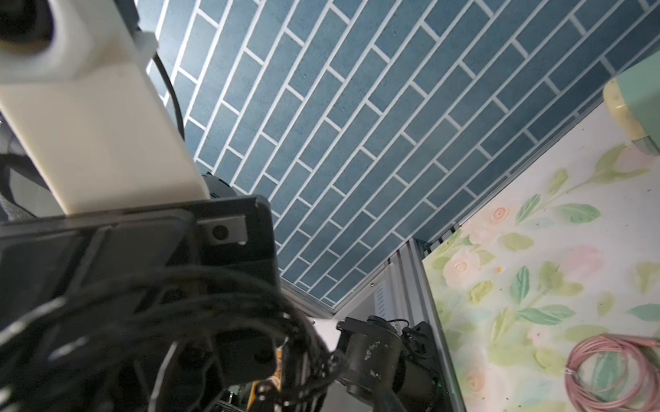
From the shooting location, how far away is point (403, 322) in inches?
19.16

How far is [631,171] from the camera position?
13.36 inches

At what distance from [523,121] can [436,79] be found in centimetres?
16.1

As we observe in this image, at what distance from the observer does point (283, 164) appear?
0.57 m

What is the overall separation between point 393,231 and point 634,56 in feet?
1.40

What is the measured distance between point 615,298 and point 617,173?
5.77 inches

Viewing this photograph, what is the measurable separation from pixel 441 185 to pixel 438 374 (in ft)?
1.05

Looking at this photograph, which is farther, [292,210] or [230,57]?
[292,210]

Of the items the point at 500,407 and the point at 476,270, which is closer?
the point at 500,407

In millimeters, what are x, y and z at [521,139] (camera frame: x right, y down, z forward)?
(325, -103, 526)

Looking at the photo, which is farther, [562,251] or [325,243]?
[325,243]

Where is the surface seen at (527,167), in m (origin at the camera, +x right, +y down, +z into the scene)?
(0.308, -0.055, 0.482)

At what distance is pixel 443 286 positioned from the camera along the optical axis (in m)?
0.47

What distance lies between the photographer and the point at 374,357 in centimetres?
31.4

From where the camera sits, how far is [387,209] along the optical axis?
602mm

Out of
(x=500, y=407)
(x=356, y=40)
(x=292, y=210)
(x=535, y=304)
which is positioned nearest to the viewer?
(x=500, y=407)

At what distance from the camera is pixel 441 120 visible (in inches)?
20.50

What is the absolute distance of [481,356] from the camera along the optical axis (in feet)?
1.15

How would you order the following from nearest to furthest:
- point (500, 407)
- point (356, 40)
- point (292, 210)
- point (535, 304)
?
point (500, 407) < point (535, 304) < point (356, 40) < point (292, 210)

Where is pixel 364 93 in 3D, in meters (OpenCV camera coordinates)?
(0.056, -0.172, 0.509)

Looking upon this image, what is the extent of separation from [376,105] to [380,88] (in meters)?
0.03

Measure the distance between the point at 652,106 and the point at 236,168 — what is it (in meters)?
0.56

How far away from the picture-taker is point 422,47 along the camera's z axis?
0.47 meters
